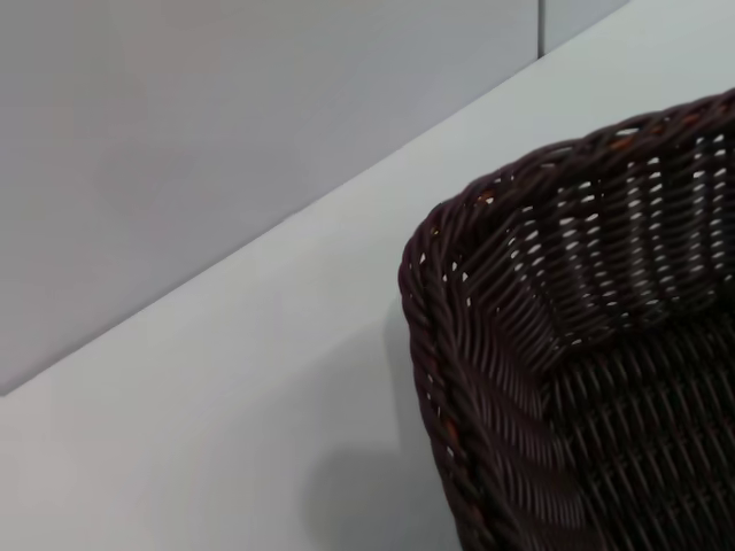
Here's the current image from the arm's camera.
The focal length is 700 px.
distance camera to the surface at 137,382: 439 millimeters
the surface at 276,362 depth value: 425 millimeters
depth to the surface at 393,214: 468 millimeters
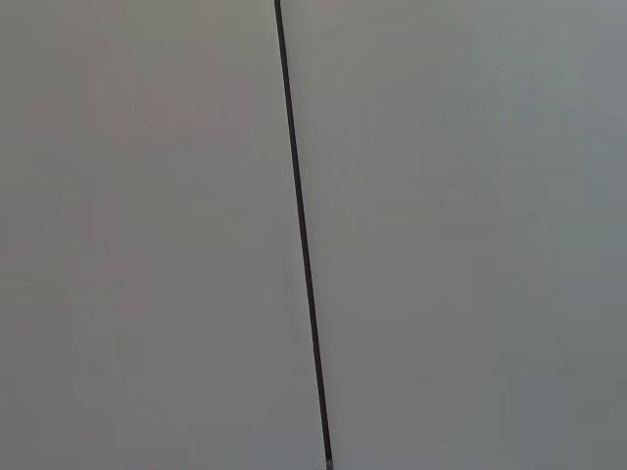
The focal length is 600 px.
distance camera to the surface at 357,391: 380 millimeters
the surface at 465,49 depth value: 388 millimeters
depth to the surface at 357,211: 385 millimeters
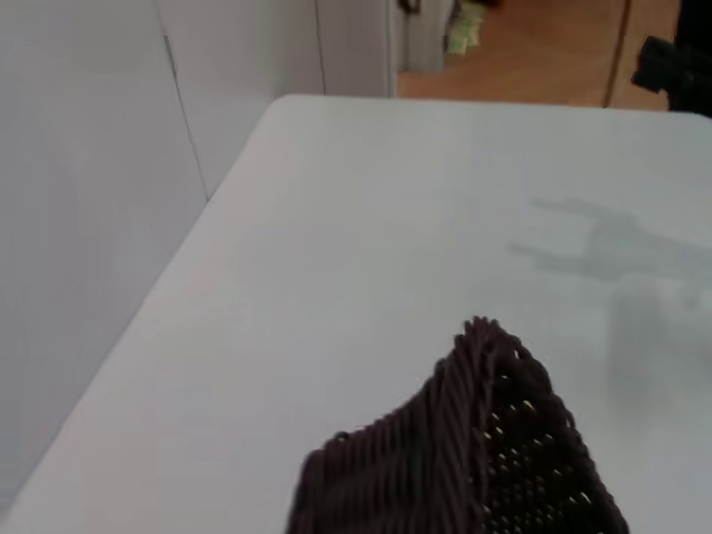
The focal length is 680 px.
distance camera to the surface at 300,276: 596 millimeters
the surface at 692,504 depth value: 412 millimeters
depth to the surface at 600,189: 651 millimeters
